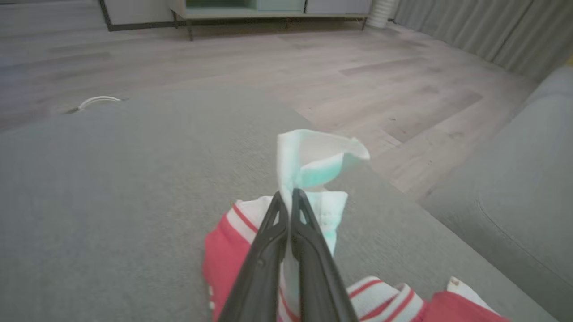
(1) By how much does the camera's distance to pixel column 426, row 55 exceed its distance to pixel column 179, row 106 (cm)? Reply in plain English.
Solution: Along the optical axis, pixel column 426, row 55 is offset behind pixel column 179, row 106 by 180.9 centimeters.
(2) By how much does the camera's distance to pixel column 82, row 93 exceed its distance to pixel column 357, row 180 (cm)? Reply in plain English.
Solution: Along the optical axis, pixel column 82, row 93 is offset behind pixel column 357, row 180 by 69.4 centimeters.
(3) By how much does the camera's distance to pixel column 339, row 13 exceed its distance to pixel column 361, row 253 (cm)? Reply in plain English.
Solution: Along the optical axis, pixel column 339, row 13 is offset behind pixel column 361, row 253 by 189.5 centimeters.
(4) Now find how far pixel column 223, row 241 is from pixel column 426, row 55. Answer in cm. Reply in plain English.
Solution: Measured in 3D, the distance from pixel column 426, row 55 to pixel column 223, row 241 is 277.6 centimeters.
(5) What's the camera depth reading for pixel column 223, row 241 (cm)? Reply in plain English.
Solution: The z-distance from the camera to pixel column 223, row 241 is 17.2 centimeters.
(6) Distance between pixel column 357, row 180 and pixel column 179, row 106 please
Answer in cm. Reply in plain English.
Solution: Straight-line distance, pixel column 357, row 180 to pixel column 179, row 106: 29.0 centimeters.
